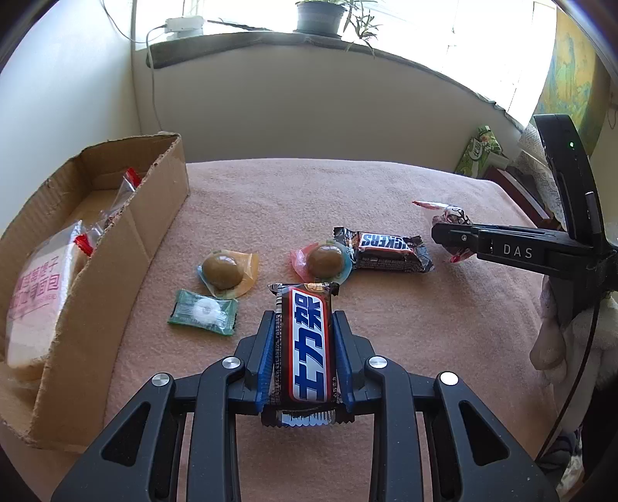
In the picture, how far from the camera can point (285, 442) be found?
9.7 cm

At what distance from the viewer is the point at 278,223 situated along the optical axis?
0.670 feet

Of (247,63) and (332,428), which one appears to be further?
(247,63)

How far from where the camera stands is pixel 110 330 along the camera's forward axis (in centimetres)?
10.2

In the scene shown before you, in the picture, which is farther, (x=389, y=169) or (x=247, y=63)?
(x=247, y=63)

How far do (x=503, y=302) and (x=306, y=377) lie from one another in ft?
0.70

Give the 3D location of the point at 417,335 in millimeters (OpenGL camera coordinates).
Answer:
(81, -56, -149)

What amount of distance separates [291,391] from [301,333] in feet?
0.09

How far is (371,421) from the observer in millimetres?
108

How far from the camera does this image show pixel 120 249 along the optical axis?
0.365 feet

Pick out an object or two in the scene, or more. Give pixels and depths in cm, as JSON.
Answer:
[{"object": "chocolate bar", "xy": [305, 347], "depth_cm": 9.6}, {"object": "cardboard box", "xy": [116, 248], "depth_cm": 10.7}]

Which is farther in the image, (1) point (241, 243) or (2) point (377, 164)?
(2) point (377, 164)

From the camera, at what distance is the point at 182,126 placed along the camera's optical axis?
20.86 inches

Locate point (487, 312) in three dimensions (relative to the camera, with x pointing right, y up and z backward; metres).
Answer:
(0.166, -0.051, -0.164)

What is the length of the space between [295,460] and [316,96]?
72.0 cm

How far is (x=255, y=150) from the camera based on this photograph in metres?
0.64

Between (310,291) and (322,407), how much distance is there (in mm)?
56

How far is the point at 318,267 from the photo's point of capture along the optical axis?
165 millimetres
